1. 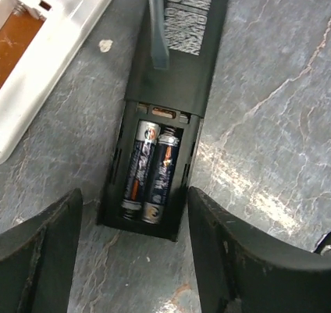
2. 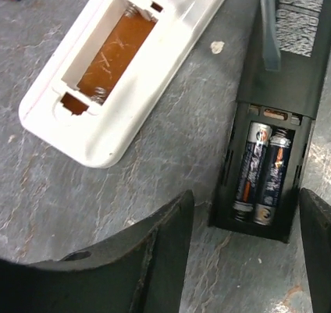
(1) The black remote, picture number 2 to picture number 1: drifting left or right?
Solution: left
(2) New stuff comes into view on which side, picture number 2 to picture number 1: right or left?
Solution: right
